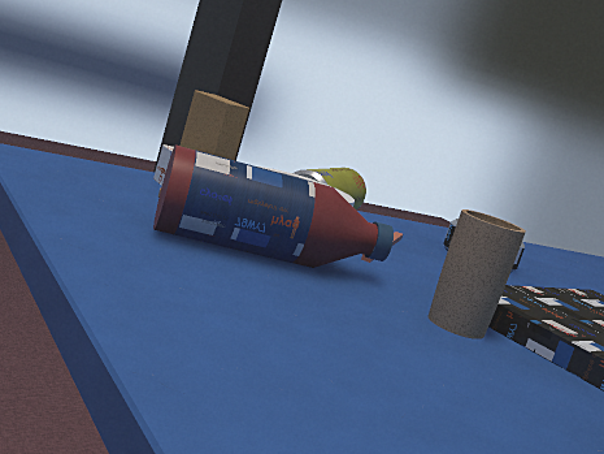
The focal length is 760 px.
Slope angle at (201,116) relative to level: 90°
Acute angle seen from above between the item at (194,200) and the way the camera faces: 75°
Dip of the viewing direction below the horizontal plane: 12°
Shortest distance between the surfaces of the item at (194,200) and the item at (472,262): 49 millimeters
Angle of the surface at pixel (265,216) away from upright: 7°
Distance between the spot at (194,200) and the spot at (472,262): 203 millimeters
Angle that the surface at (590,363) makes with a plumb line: 0°
